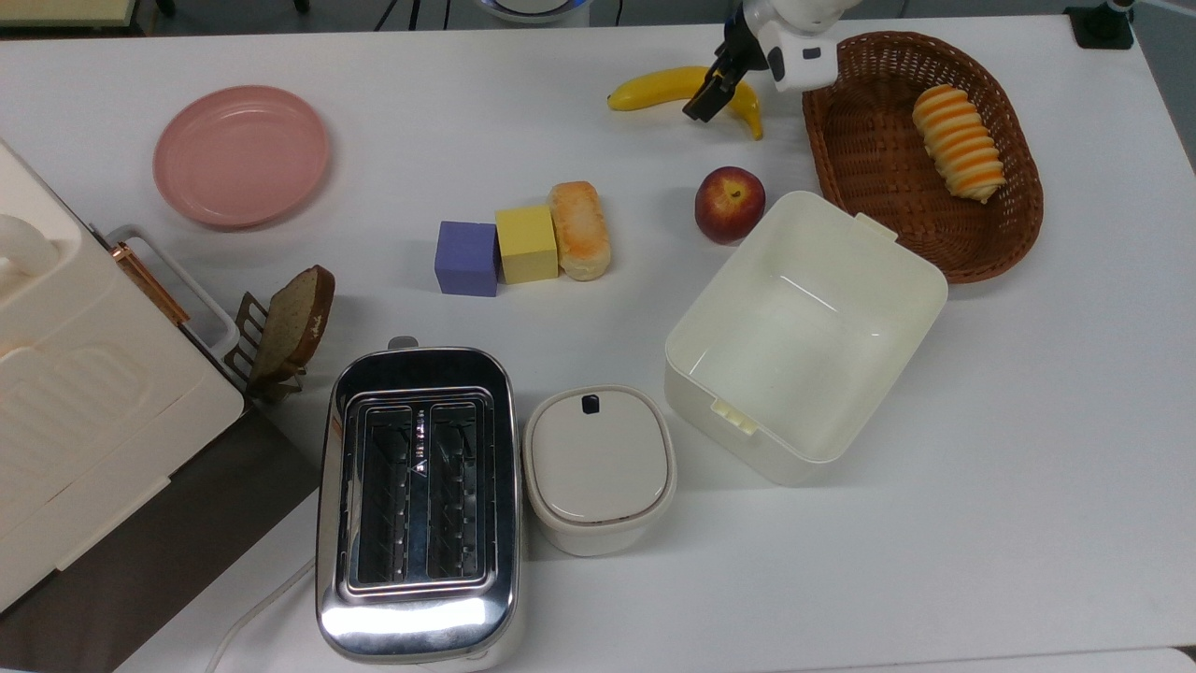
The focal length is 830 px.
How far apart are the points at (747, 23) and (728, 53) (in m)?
0.068
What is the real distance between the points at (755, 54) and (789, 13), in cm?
8.4
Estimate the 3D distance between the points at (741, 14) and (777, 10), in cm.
6.9
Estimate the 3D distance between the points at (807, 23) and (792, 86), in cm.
6.0
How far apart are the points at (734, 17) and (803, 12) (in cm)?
10.6
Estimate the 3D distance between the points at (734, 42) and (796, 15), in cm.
10.0
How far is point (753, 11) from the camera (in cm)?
83.8
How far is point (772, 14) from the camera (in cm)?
81.5
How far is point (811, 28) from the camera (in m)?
0.811
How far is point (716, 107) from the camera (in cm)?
93.7
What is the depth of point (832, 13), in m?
0.791
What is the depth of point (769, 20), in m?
0.823
